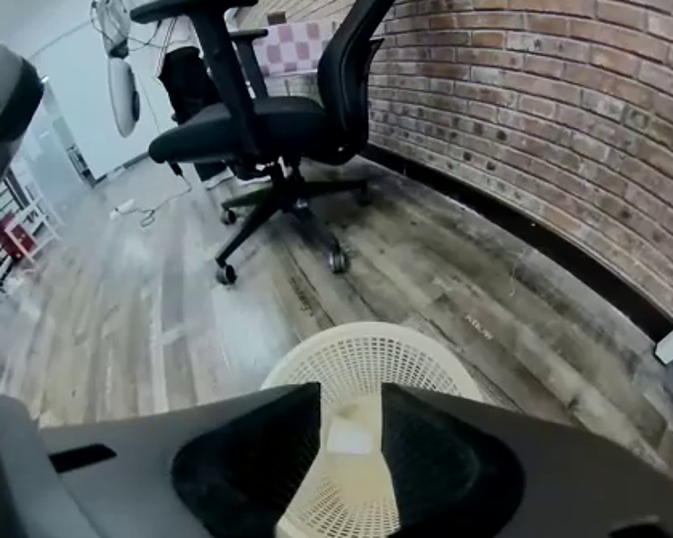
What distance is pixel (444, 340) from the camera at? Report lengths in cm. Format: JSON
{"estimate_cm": 54.0}

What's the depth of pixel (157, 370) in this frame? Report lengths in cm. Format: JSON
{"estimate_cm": 58.9}

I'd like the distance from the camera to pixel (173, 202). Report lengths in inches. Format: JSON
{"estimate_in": 55.2}

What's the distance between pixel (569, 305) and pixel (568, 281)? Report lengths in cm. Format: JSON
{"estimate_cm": 9.7}

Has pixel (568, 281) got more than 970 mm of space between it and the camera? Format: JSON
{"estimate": false}

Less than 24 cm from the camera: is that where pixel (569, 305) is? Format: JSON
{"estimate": false}

